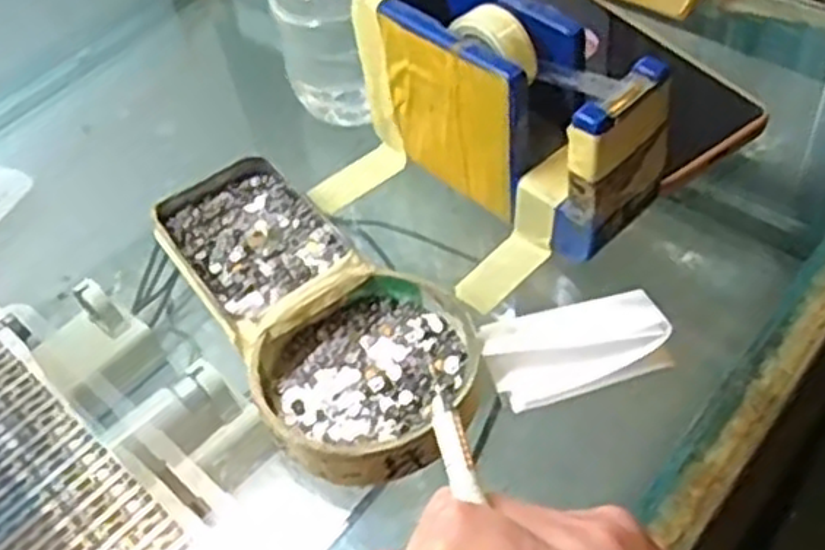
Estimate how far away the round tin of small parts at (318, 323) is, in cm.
33.2
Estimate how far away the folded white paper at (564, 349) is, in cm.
33.9
